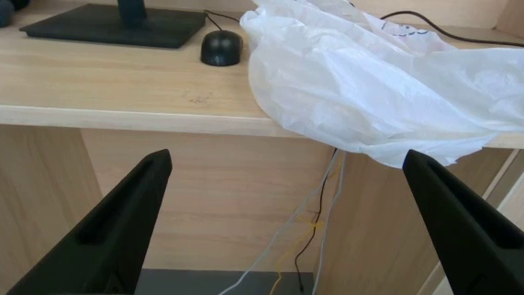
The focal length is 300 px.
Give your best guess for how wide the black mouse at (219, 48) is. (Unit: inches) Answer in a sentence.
A gripper closing on the black mouse at (219, 48) needs an opening of about 2 inches.

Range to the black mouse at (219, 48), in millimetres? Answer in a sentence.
In this image, the depth of the black mouse at (219, 48) is roughly 360 millimetres.

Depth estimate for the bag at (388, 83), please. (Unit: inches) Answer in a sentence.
Along the camera's viewing axis, the bag at (388, 83) is 8 inches out.

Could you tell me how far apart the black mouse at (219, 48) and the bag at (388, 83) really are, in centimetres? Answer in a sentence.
In the real scene, the black mouse at (219, 48) and the bag at (388, 83) are separated by 23 centimetres, point to point.

